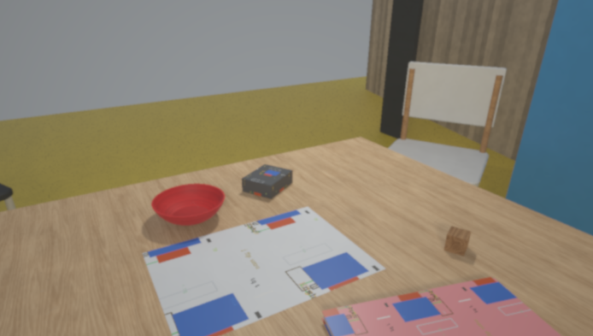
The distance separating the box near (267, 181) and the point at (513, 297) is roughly 44 cm.
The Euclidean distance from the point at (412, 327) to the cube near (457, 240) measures 19 cm.
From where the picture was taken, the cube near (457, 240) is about 57 cm away.
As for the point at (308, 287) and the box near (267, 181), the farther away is the box near (267, 181).
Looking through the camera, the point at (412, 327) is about 43 cm away.
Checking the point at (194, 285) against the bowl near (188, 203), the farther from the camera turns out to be the bowl near (188, 203).
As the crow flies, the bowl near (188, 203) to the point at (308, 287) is 31 cm.
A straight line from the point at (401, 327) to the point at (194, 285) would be 27 cm long.
